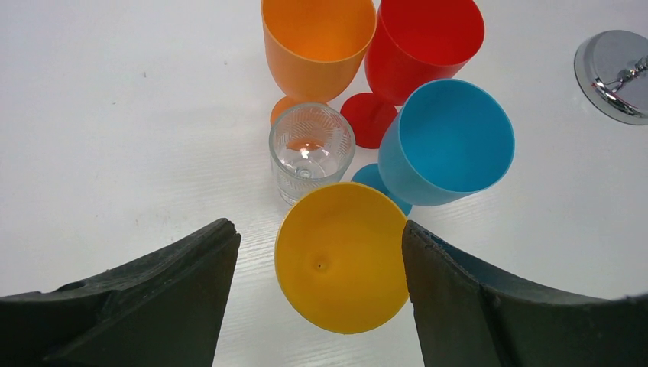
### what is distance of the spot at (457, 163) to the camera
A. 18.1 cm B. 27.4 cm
B.

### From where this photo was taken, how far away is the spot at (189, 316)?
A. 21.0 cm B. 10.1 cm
B.

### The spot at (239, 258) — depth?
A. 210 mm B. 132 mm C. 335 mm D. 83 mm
C.

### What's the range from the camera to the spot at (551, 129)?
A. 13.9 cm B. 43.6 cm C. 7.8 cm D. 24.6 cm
B.

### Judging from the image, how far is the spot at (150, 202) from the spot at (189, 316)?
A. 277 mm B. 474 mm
A.

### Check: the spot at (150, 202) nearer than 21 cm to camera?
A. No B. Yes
A.

